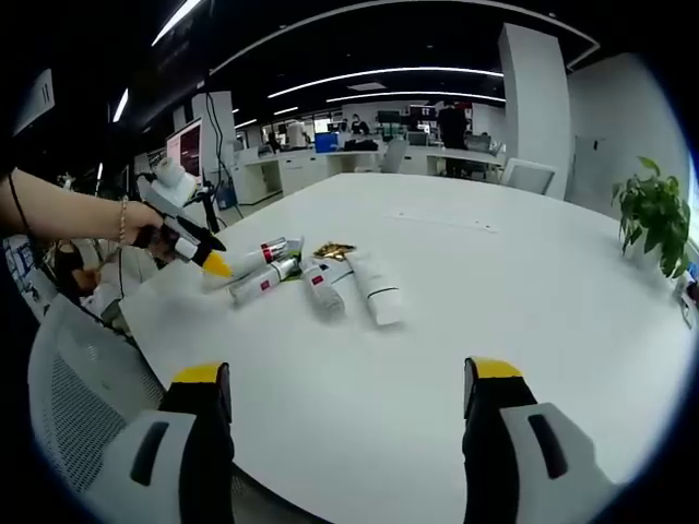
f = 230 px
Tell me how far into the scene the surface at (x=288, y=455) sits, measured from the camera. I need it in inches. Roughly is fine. 6 in
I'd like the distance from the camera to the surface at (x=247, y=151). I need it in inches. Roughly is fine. 127 in
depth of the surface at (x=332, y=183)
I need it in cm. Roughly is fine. 100 cm
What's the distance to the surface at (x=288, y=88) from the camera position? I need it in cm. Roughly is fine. 423 cm
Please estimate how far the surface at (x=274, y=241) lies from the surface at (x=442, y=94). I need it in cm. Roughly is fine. 678 cm
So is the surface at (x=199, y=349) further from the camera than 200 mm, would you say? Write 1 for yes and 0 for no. 1
